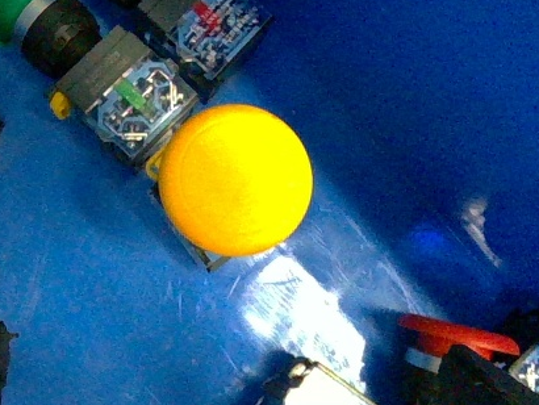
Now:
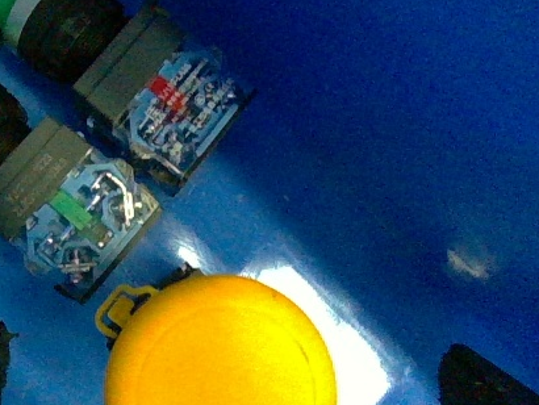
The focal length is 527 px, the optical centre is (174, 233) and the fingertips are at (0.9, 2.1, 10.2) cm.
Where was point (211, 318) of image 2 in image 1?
[231, 125]
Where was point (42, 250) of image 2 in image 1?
[108, 122]
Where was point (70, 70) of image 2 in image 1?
out of view
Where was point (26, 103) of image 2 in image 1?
[99, 21]
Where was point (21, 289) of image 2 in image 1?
[86, 163]
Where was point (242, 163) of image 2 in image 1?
[263, 82]
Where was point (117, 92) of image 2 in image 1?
[169, 12]
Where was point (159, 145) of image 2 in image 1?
[199, 52]
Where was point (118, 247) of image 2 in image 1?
[163, 124]
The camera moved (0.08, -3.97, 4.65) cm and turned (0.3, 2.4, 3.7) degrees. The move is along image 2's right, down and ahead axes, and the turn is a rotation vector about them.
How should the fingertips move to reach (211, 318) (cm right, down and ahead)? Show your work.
Same point in image 1: (231, 125)
Lens distortion: small
Corrected for the turn = (231, 125) rotated by (-0.3, -2.4, -3.7) degrees = (202, 126)
Parallax in y = 126 − 318 = -192 px
Pixels from centre = 126 − 233 = -107 px
Depth = (focal length × move down − pixels from centre × move ahead) ÷ parallax = (527 × (-3.97) − (-107) × 4.65) ÷ (-192) = (-2092.19 − (-497.55)) ÷ (-192) = -1594.64 ÷ (-192) = 8.3 cm
Right of the camera = (x − centre x) × depth ÷ focal length = (211 − 174) × 8.3 ÷ 527 = 0.6 cm
Down from the camera = (y − centre y) × depth ÷ focal length = (318 − 233) × 8.3 ÷ 527 = 1.3 cm
From the fingertips = (right, down, depth) − fingertips = (0.6, 1.3, 8.3) − (0.9, 2.1, 10.2) = (-0.3, -0.8, -1.9) cm
Would the fingertips close on that exact spot? maybe
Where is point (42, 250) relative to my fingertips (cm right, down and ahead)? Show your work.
Same point in image 1: (108, 122)
Lens distortion: small
Corrected for the turn = (108, 122) rotated by (-0.3, -2.4, -3.7) degrees = (79, 129)
Parallax in y = 129 − 250 = -121 px
Pixels from centre = 129 − 233 = -104 px
Depth = (focal length × move down − pixels from centre × move ahead) ÷ parallax = (527 × (-3.97) − (-104) × 4.65) ÷ (-121) = (-2092.19 − (-483.6)) ÷ (-121) = -1608.59 ÷ (-121) = 13.3 cm
Right of the camera = (x − centre x) × depth ÷ focal length = (42 − 174) × 13.3 ÷ 527 = -3.3 cm
Down from the camera = (y − centre y) × depth ÷ focal length = (250 − 233) × 13.3 ÷ 527 = 0.4 cm
From the fingertips = (right, down, depth) − fingertips = (-3.3, 0.4, 13.3) − (0.9, 2.1, 10.2) = (-4.2, -1.7, 3.1) cm
Would the fingertips close on that exact spot? no
